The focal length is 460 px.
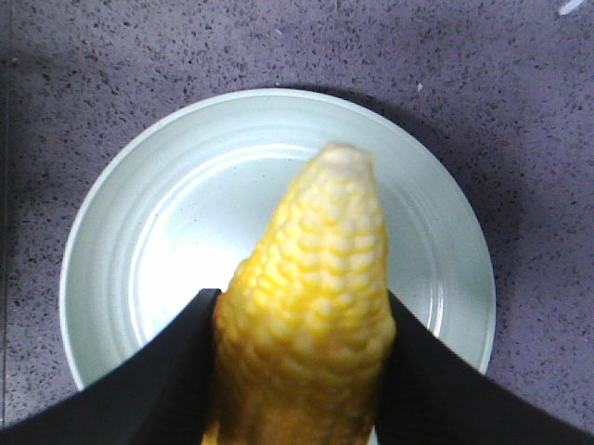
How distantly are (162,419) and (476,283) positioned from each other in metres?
0.172

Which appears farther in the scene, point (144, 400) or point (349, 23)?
point (349, 23)

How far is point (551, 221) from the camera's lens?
0.757 feet

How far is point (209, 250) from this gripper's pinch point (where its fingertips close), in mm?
118

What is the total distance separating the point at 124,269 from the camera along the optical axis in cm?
23.0

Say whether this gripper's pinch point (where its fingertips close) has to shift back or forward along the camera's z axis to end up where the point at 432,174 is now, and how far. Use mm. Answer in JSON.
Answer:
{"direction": "forward", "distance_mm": 83}

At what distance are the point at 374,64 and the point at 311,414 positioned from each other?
181 millimetres

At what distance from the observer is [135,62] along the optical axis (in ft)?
0.772

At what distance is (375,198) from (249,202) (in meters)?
0.143

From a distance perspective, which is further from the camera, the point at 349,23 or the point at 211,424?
the point at 349,23

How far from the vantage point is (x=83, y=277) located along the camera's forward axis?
0.220 m

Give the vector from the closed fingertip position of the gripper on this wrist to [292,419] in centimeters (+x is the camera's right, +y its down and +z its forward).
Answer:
(-0.1, 1.3, -2.7)

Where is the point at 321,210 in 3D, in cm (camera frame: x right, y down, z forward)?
(0.5, 0.0, 8.5)

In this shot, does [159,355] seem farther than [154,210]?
No

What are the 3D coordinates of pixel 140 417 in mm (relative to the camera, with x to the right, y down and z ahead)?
(-21, 29, 64)

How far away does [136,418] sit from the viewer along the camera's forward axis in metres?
0.063

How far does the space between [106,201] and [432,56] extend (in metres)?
0.172

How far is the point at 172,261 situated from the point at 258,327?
0.152 m

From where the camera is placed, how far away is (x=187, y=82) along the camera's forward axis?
0.235 meters

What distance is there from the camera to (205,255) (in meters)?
0.231

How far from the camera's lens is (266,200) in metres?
0.227

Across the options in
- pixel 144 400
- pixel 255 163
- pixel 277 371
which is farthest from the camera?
pixel 255 163

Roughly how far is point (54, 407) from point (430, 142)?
202 mm

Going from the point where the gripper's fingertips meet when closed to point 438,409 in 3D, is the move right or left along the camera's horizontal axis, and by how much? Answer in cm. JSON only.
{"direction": "right", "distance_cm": 2.1}

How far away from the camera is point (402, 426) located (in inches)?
3.39

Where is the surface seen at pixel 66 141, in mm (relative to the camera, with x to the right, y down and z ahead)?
(-118, -35, 239)

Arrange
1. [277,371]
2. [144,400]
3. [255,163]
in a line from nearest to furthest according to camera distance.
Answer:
[144,400] → [277,371] → [255,163]
